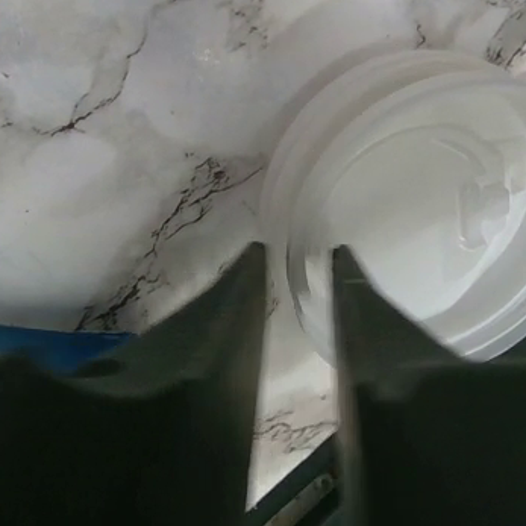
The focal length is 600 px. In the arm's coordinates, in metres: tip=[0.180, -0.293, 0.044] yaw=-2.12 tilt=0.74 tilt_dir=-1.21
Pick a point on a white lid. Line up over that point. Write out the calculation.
White lid: pixel (449, 190)
Going straight down, the gripper lands at: (296, 256)
Gap right in the image: about 0.047 m
Gap up in the image: about 0.010 m
Image right, in the arm's axes = (cos(yaw), sin(yaw)) = (cos(-2.12), sin(-2.12)) = (-0.522, -0.853)
Image up, in the arm's axes = (-sin(yaw), cos(yaw)) = (0.853, -0.522)
Move = gap right * image right + gap up * image up = 0.047 * (-0.522, -0.853) + 0.010 * (0.853, -0.522) = (-0.016, -0.045) m
Goal = tip + move = (0.180, -0.293) + (-0.016, -0.045) = (0.164, -0.338) m
Distance to move = sqrt((-0.016)^2 + (-0.045)^2) = 0.048 m
Lined up before the move (within 0.02 m)? 0.048 >= 0.02, so no
